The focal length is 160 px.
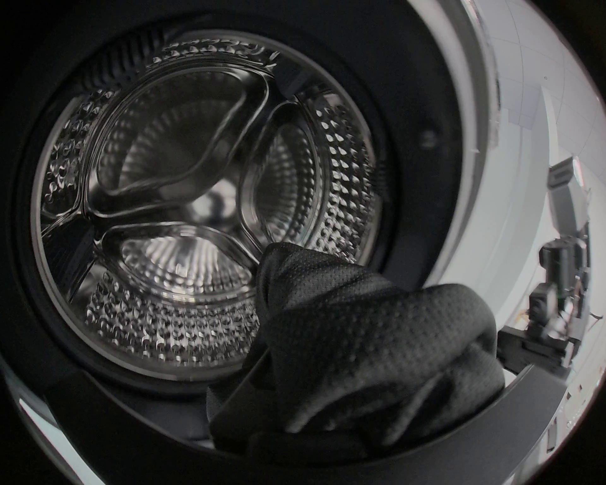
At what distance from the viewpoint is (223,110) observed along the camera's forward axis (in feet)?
0.686

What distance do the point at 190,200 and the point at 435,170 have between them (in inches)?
12.24

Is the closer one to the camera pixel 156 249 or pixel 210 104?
pixel 210 104

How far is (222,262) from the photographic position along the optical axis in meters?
0.323

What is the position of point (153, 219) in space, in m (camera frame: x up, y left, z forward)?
(0.038, 0.254, 0.218)

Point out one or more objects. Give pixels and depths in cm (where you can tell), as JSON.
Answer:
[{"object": "garment", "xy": [373, 347]}, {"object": "steel drum", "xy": [189, 208], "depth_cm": 24.3}]

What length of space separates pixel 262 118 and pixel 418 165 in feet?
0.890

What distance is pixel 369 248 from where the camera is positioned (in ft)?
0.627

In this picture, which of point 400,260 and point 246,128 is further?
point 246,128

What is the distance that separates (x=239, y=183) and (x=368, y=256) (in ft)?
0.772

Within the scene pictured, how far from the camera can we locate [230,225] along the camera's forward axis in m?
0.295

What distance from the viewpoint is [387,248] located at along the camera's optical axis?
0.163 m

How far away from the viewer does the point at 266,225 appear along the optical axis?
34.2 centimetres

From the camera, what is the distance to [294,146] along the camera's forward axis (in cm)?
30.6

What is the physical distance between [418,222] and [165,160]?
1.106ft

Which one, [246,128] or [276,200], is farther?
[276,200]

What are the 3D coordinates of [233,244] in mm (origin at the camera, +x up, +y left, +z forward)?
(-5, 139, 316)

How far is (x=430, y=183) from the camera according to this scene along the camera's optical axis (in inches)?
3.40
